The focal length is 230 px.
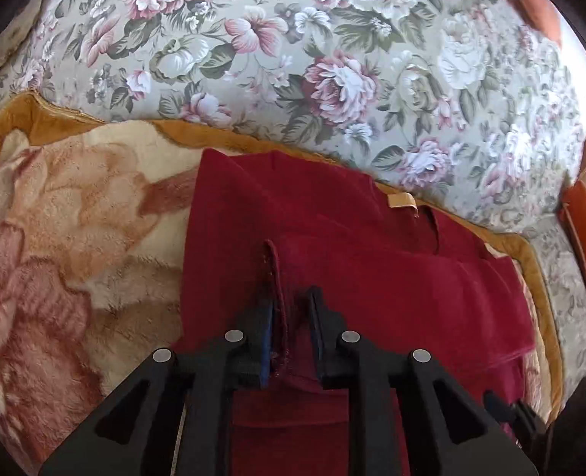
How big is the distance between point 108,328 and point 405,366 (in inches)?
5.47

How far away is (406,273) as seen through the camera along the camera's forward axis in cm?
16.2

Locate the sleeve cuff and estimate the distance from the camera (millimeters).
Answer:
[272,270], 117 millimeters

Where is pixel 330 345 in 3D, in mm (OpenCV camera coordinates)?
(13, 38, 76)

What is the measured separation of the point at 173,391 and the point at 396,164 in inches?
12.12

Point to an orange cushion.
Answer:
[582, 225]

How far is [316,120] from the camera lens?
232mm

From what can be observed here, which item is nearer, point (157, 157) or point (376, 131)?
point (157, 157)

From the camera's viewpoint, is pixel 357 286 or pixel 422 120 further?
pixel 422 120

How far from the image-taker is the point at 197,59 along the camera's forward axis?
17.6 centimetres

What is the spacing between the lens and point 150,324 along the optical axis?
0.10m

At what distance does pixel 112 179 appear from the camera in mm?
143

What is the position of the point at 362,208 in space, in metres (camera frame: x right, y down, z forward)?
(0.063, -0.027, 0.206)

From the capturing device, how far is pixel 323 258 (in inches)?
5.60

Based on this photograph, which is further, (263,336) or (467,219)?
(467,219)

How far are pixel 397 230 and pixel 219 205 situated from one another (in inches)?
6.72

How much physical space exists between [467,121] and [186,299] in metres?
0.38

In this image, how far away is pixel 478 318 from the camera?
0.15m

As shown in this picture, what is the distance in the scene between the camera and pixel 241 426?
0.283 feet
